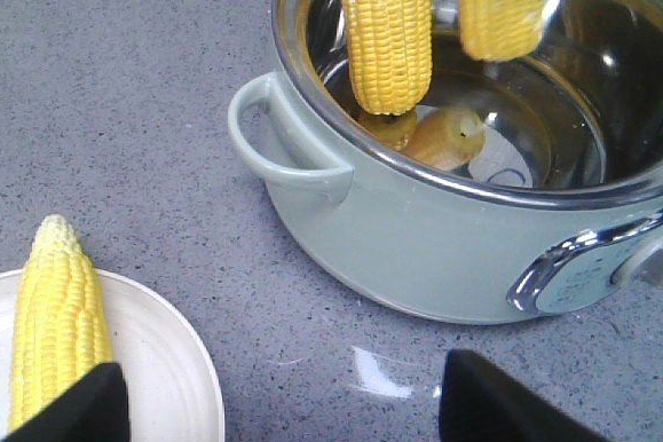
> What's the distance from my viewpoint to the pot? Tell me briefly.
That's 247 mm.
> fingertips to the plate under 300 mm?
Yes
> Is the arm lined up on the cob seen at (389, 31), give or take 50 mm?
No
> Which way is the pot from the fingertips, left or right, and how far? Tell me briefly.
Approximately 108 mm to the right.
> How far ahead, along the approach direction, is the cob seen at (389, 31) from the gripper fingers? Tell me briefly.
About 244 mm along the axis.
